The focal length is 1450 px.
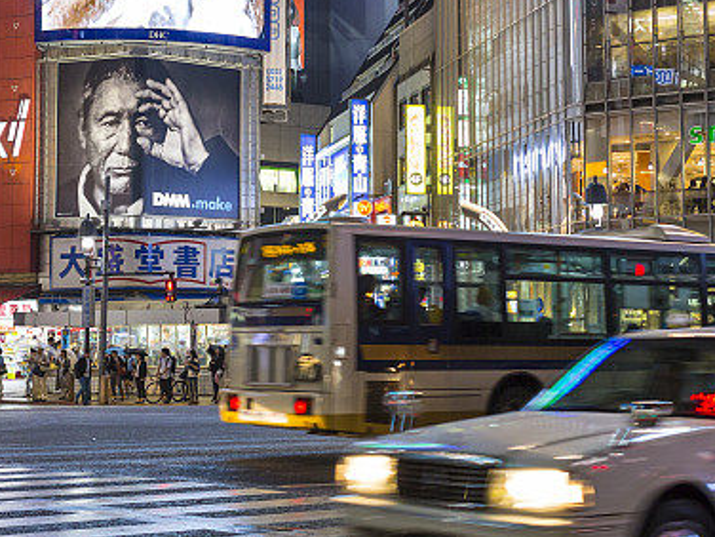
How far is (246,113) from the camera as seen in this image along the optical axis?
67.2m

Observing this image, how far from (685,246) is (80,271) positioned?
43.0 m

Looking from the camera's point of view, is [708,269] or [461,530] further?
[708,269]

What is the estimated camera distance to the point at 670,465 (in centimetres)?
781

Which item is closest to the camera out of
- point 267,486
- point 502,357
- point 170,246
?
point 267,486

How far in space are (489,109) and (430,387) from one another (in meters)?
44.3

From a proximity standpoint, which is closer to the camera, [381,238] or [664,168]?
[381,238]

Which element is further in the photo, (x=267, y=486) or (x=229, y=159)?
(x=229, y=159)

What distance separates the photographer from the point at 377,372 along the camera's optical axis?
59.0 ft

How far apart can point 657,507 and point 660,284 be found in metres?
13.9

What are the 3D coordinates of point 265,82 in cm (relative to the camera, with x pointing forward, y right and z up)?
(6930, -442, 888)

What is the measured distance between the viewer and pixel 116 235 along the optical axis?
6297 centimetres

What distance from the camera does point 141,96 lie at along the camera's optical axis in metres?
64.0

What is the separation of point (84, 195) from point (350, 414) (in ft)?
157

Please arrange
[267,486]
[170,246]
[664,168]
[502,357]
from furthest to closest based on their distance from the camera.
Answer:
[170,246]
[664,168]
[502,357]
[267,486]

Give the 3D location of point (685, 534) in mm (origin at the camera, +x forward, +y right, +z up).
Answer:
(7963, 1782, -1436)

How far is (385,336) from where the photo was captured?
18073mm

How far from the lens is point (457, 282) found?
18.8 m

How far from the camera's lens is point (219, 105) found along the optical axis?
6623 cm

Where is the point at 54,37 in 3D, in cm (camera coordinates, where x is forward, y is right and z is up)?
(6316, -1323, 1008)

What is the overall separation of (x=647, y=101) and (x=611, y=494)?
43.2 metres

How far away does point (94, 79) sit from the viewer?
6374cm

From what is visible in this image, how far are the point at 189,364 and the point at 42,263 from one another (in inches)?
771
